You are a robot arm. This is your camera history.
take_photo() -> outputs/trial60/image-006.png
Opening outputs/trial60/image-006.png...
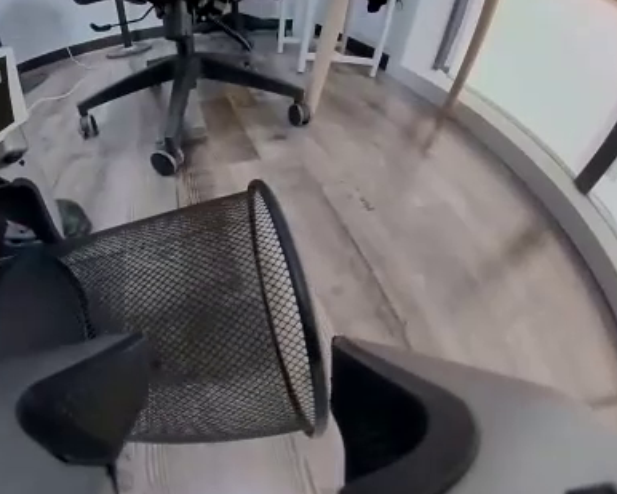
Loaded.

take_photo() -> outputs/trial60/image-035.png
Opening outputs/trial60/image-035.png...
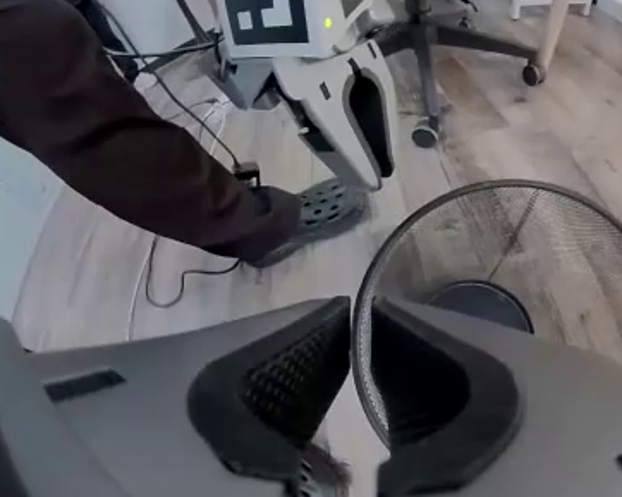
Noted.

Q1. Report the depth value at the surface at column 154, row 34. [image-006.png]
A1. 109.4 centimetres.

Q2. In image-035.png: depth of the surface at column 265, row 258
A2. 54.4 centimetres.

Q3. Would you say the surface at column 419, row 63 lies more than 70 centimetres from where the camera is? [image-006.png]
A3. Yes.

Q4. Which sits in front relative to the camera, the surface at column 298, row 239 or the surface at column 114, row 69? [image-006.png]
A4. The surface at column 298, row 239.

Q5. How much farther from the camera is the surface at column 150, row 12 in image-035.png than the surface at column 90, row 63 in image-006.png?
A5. 55.5 centimetres.

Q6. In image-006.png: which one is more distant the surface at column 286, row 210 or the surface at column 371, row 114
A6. The surface at column 371, row 114.

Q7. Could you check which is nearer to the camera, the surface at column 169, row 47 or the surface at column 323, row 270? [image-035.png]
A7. The surface at column 323, row 270.

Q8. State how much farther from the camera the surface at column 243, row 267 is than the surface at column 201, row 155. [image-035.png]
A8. 24.3 centimetres.

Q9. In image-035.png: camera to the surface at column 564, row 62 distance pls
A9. 42.5 centimetres.

